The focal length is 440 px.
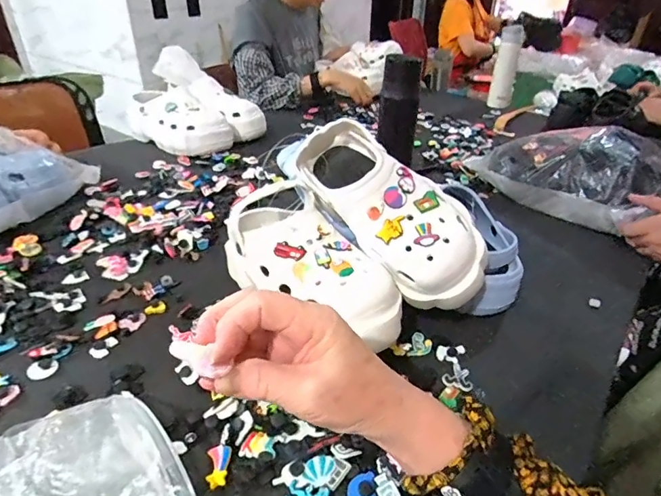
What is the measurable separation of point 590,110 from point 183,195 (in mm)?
1049

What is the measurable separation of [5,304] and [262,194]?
12.10 inches

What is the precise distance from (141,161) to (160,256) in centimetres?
34.0

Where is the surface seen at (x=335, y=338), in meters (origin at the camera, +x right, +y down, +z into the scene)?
(0.003, 0.052, 0.258)

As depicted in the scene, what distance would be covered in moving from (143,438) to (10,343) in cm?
23.2

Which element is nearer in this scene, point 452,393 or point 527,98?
point 452,393

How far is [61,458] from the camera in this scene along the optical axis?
332mm

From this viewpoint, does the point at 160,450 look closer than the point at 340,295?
Yes

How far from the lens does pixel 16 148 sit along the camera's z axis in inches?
28.04

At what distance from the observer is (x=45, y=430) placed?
34.4 cm

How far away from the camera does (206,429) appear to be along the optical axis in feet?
1.321

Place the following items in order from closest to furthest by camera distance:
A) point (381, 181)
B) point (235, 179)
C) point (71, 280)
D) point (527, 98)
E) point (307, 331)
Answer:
point (307, 331) < point (381, 181) < point (71, 280) < point (235, 179) < point (527, 98)

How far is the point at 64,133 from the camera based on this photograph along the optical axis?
4.903ft

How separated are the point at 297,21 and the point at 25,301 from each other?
1251 millimetres

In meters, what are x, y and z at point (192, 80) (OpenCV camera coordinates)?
(-0.308, -0.377, 1.038)

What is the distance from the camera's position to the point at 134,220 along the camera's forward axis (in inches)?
27.18

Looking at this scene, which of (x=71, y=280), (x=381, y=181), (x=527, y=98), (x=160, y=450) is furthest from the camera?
(x=527, y=98)

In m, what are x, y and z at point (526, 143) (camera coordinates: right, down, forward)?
(0.380, -0.203, 0.830)

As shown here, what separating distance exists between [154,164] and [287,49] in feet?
2.557

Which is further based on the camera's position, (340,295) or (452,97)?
(452,97)

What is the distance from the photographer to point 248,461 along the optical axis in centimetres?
36.8

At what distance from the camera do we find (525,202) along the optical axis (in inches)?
31.29

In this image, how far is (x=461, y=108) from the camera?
1569mm
